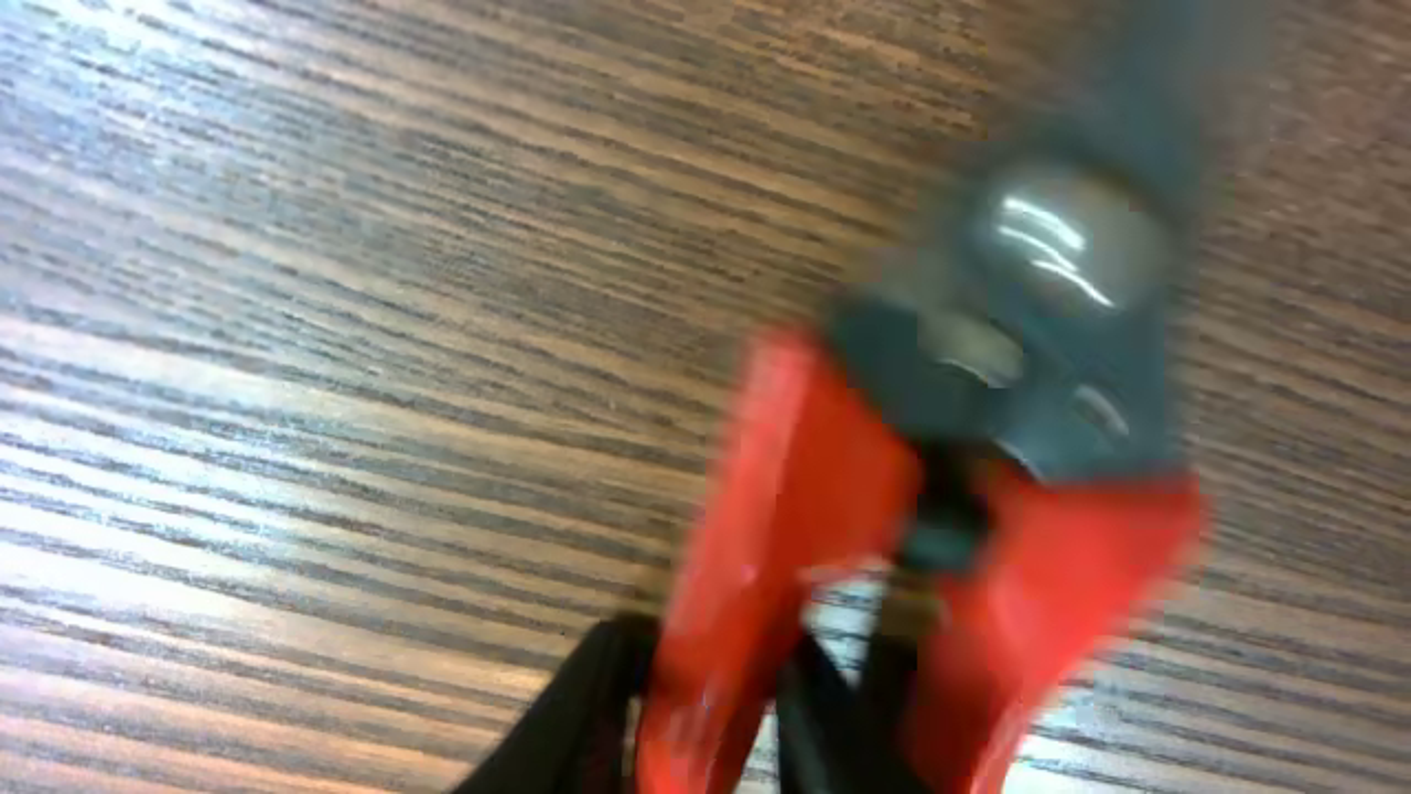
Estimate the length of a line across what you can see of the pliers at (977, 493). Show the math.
Physical span ~ 5.5 cm
Endpoints: (775, 333), (1128, 613)
Span in pixels = sqrt((1128 - 775)**2 + (613 - 333)**2) = 451 px
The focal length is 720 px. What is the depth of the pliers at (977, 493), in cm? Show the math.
Depth = focal length * physical span / span in pixels = 720 * 5.5 / 451 = 8.8 cm
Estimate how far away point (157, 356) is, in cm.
8.6
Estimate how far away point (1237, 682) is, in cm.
10.0
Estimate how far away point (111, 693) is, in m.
0.10
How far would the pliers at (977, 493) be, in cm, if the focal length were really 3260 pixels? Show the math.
Depth = focal length * physical span / span in pixels = 3260 * 5.5 / 451 = 39.8 cm
